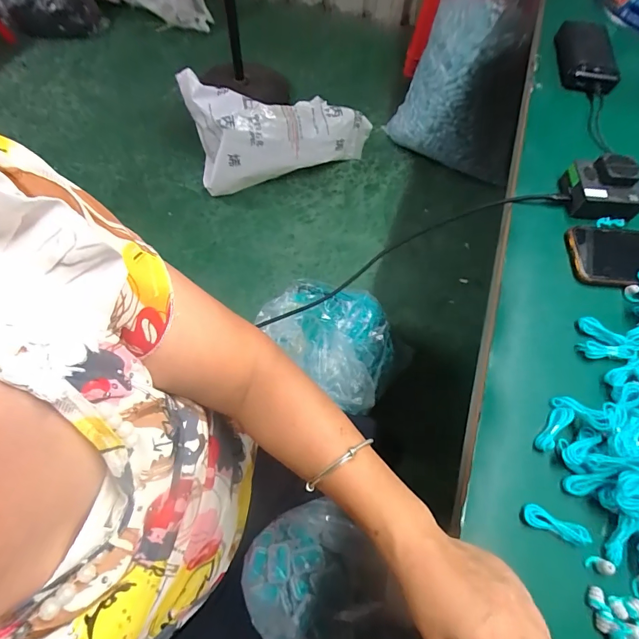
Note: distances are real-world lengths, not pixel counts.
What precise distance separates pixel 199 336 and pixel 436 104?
150.7 cm

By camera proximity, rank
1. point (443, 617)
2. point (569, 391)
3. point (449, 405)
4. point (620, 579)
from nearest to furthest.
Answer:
point (443, 617) → point (620, 579) → point (569, 391) → point (449, 405)

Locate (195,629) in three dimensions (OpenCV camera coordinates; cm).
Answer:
(-13.7, 34.1, 41.9)

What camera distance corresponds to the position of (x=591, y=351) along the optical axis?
39.6 centimetres

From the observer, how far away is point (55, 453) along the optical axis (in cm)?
19.8

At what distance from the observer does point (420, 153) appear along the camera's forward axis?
5.515 ft

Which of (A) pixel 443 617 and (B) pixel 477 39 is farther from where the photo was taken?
(B) pixel 477 39

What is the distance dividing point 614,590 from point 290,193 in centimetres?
151.9

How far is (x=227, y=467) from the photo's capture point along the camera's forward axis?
0.408m

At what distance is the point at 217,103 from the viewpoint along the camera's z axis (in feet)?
4.535

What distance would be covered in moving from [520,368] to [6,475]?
419 millimetres

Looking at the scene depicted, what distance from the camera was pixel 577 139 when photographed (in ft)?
2.198

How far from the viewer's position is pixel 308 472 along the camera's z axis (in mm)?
315

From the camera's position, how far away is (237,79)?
1.952 m

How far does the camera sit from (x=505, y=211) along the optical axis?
50.0cm

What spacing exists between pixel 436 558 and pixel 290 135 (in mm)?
1479

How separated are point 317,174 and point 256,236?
472mm

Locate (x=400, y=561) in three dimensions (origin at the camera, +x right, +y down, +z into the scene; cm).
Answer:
(6.1, 18.1, 28.4)

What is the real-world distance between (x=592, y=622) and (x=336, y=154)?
1.648 meters

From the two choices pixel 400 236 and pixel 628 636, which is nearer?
pixel 628 636

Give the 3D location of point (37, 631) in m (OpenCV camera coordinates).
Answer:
(-0.143, 0.159, 0.194)

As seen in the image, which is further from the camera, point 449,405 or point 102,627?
point 449,405

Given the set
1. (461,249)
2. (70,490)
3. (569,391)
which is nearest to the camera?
(70,490)
